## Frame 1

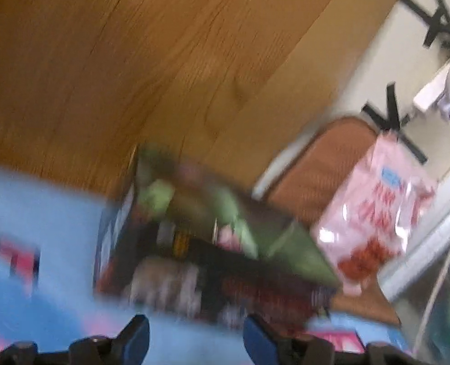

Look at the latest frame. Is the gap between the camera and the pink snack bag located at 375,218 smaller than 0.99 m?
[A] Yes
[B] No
A
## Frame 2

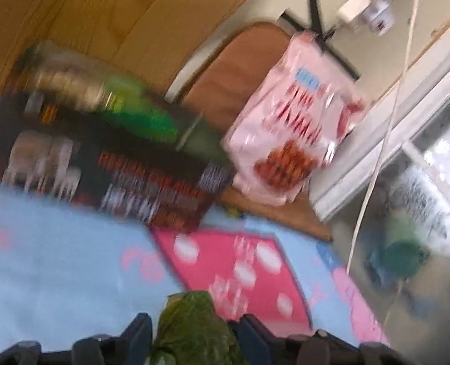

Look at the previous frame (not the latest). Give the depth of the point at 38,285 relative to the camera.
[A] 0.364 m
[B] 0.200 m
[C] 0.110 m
B
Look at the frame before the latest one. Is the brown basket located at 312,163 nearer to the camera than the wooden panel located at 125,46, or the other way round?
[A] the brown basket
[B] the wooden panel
B
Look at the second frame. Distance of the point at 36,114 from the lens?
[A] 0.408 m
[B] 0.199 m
B
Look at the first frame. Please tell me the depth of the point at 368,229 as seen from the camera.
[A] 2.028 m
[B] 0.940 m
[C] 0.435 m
C
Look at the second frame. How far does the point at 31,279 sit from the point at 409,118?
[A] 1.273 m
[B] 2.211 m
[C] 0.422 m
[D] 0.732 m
D
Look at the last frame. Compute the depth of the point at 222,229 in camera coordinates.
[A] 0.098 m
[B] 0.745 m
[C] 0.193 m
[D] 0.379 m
D
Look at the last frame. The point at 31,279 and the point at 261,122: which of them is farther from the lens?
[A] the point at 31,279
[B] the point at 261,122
B
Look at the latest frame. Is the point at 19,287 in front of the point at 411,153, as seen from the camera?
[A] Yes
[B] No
A
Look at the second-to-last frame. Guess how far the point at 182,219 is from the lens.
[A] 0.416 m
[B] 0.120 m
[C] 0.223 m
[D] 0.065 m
C
